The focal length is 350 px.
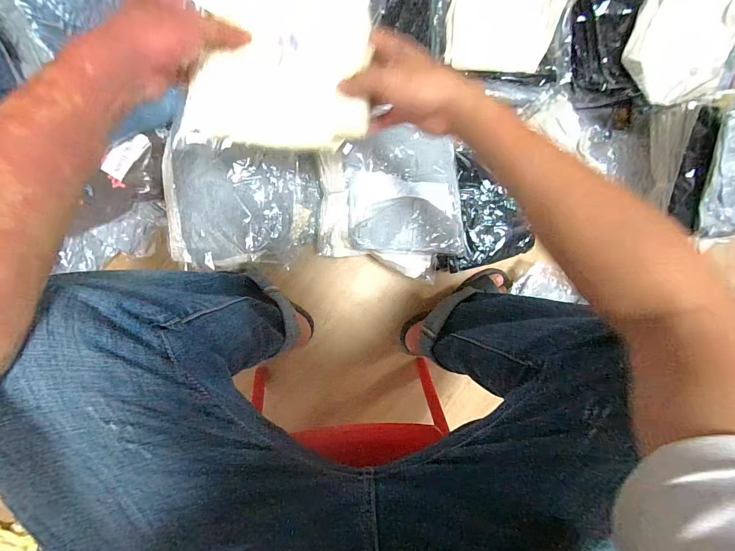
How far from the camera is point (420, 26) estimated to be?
62.2 centimetres

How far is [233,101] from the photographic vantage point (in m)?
0.36

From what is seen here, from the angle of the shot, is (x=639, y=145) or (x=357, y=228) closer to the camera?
(x=357, y=228)

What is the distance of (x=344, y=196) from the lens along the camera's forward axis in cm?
60.5

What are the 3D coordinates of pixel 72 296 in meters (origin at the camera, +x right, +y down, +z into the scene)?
(-0.218, 0.015, 0.260)

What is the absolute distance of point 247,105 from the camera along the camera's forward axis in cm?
37.1

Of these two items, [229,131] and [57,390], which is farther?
[229,131]

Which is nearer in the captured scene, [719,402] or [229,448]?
[719,402]

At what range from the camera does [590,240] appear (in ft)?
0.90

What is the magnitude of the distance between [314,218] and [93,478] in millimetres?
523

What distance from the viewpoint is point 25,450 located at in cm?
23.2

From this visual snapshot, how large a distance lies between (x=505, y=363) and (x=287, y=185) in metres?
0.44

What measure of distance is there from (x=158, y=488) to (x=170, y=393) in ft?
0.22

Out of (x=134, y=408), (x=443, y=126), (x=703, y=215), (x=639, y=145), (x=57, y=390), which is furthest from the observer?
(x=639, y=145)

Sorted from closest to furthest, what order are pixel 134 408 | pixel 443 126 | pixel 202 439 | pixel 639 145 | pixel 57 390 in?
pixel 57 390
pixel 134 408
pixel 202 439
pixel 443 126
pixel 639 145

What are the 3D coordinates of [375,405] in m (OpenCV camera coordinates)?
(0.019, 0.288, 0.772)

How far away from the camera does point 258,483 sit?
310 millimetres

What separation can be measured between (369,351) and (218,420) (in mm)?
476

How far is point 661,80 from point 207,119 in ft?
2.35

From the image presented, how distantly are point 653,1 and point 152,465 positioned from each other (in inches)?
35.43

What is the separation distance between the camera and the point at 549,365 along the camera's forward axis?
0.36 metres

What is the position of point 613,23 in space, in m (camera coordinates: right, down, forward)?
(0.412, -0.423, 0.587)

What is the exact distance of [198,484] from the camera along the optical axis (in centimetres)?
28.0
